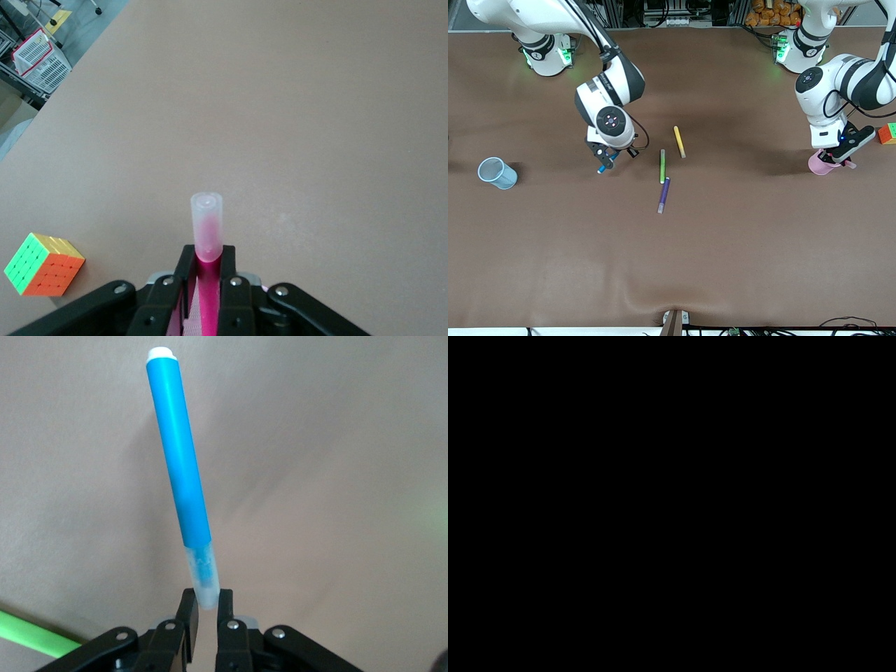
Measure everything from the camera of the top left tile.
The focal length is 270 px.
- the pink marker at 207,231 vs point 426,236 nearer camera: pink marker at 207,231
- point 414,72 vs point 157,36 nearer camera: point 414,72
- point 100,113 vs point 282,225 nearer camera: point 282,225
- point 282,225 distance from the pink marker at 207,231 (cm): 19.4
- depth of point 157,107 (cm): 47.2
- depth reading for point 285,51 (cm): 41.4
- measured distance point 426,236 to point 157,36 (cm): 56.8
